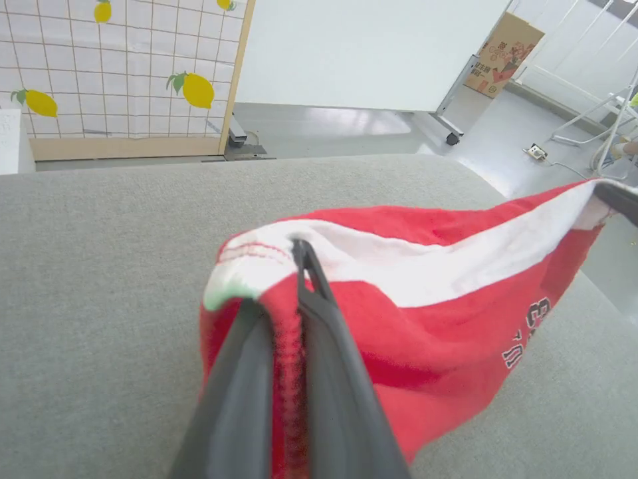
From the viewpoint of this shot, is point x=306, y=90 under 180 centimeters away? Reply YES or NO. YES
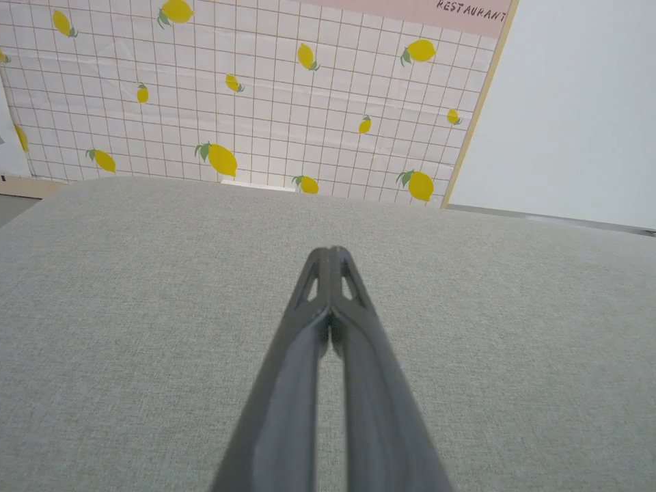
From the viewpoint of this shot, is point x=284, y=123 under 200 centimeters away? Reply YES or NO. YES
